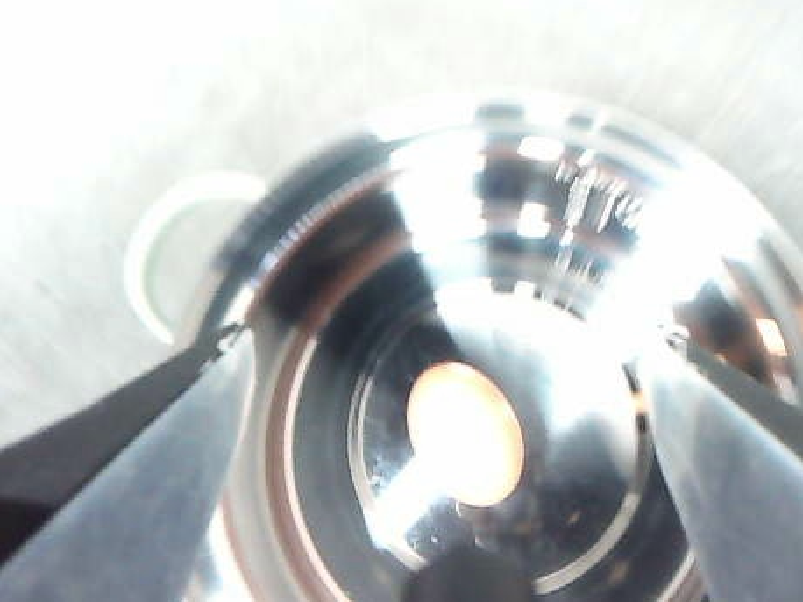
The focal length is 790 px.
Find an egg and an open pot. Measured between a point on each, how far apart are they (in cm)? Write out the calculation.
Egg: pixel (465, 430), depth ≈ 36.2 cm
Open pot: pixel (535, 351), depth ≈ 36.9 cm
Offset across the image ≈ 4.8 cm
Depth offset = 36.9 - 36.2 = 0.7 cm
Distance = √(offset across the image² + depth offset²) = √(4.8² + 0.7²) = 4.9 cm
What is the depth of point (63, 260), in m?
0.435
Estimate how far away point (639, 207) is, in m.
0.287
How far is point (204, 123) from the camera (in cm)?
46.1
